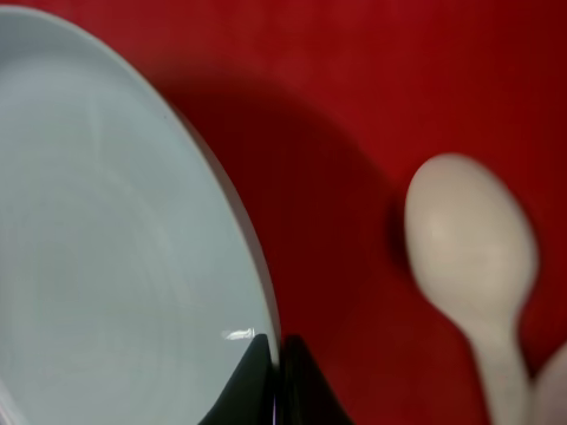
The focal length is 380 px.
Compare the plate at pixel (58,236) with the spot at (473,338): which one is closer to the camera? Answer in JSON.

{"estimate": "spot at (473,338)"}

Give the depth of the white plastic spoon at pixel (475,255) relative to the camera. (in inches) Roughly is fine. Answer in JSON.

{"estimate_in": 4}

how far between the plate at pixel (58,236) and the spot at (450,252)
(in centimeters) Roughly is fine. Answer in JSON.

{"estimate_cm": 14}

